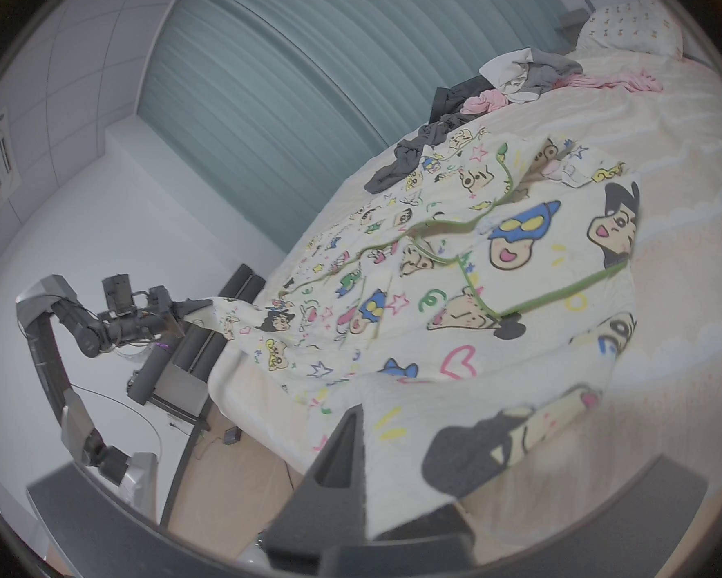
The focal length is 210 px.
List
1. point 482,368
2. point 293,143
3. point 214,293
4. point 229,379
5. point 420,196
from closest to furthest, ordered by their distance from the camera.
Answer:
point 482,368 → point 420,196 → point 229,379 → point 293,143 → point 214,293

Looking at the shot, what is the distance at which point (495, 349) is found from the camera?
0.10 metres

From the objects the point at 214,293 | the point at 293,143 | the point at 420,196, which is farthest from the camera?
the point at 214,293

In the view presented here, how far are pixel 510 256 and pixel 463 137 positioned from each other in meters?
0.37

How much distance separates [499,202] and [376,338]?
0.17m

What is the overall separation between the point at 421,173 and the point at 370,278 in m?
0.24

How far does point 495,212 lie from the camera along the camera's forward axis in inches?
6.17

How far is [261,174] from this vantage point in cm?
175.5

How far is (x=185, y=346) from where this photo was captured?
1.44 m

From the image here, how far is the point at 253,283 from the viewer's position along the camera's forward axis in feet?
6.80

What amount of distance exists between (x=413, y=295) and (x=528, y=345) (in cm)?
9.2

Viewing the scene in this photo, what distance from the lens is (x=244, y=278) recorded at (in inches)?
79.32

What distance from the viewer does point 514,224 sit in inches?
4.43

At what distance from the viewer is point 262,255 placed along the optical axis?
2232mm

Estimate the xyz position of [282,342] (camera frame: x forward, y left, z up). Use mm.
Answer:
(243, 95, -65)

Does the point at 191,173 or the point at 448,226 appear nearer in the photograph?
the point at 448,226

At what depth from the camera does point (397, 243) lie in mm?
244

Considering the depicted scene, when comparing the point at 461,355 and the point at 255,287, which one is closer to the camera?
the point at 461,355

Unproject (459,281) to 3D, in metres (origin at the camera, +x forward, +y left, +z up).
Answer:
(0.136, -0.067, 0.006)

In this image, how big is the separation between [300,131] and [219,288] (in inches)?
63.39

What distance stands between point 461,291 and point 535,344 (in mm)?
57

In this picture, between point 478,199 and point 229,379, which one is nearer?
point 478,199

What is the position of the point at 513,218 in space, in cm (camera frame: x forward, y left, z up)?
(11.9, -10.2, 4.8)
